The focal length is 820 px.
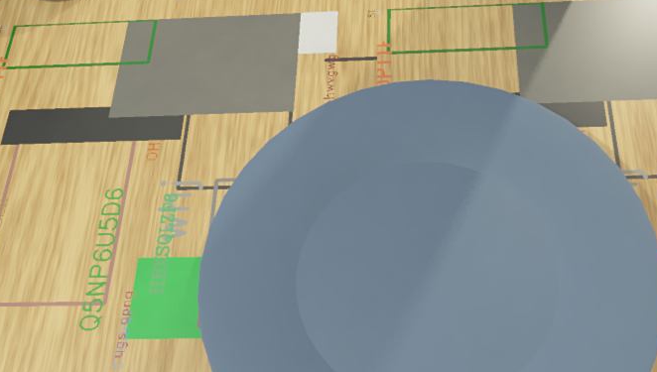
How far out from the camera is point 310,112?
537 mm

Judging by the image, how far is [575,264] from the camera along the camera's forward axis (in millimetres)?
471

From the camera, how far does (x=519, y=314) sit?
464 millimetres

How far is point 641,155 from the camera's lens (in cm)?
50.7

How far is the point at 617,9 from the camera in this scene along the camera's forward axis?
22.21 inches

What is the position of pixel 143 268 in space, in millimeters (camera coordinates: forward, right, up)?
(514, -115, -51)

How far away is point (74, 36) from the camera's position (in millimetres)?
614

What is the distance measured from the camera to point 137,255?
1.702ft

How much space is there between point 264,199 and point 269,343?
93mm

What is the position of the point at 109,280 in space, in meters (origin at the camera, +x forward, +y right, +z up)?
(0.513, -0.136, -0.058)

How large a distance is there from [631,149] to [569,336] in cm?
13.6

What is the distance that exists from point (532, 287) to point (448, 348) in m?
0.06

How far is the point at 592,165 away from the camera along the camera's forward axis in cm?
49.3

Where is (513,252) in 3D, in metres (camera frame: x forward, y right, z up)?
(0.483, 0.110, -0.040)

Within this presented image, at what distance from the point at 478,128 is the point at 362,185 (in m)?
0.08

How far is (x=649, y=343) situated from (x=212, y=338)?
24.2 centimetres

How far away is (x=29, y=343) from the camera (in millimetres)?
499
